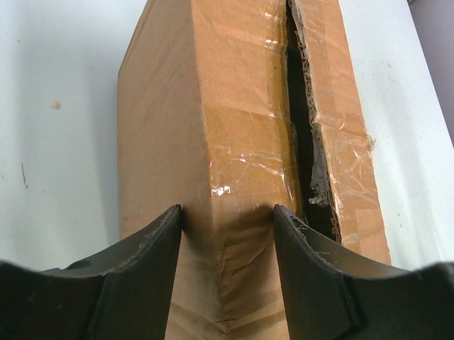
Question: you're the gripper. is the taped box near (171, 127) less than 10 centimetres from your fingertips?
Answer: yes

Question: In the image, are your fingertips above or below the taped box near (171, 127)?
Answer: below

